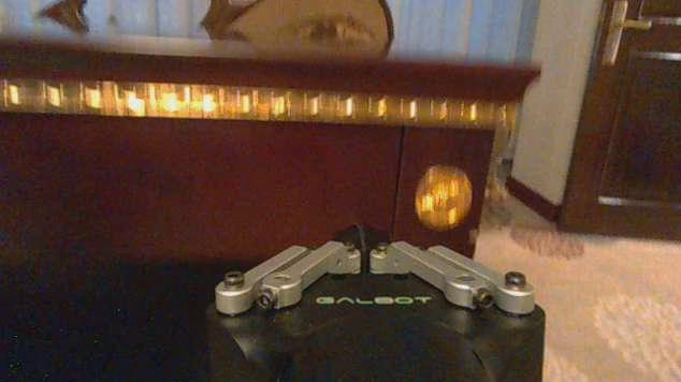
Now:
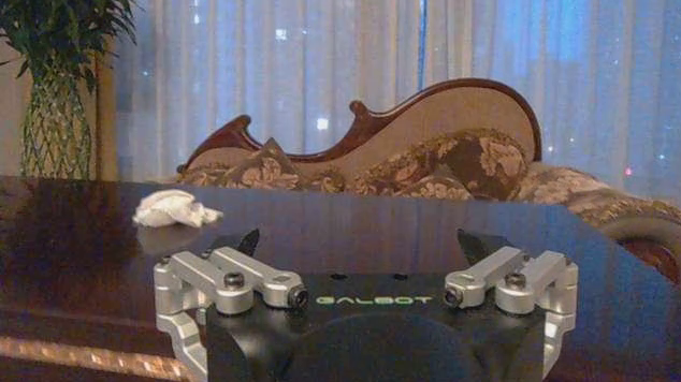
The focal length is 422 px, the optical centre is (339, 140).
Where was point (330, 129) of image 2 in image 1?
[187, 24]
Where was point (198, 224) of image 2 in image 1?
out of view
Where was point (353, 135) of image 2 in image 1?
[210, 20]
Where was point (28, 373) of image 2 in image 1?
out of view
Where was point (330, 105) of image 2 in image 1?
out of view
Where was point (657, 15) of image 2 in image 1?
out of view
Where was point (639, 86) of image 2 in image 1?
out of view
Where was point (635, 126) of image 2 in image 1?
[474, 31]
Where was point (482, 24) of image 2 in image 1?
out of view
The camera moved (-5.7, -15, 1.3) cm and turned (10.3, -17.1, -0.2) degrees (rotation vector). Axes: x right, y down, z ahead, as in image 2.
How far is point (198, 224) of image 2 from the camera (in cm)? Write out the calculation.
Same point in image 1: out of view, so can't triangulate
Estimated depth ≈ 51.8 cm
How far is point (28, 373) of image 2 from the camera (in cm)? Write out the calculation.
Same point in image 1: out of view, so can't triangulate
Estimated depth ≈ 31.3 cm
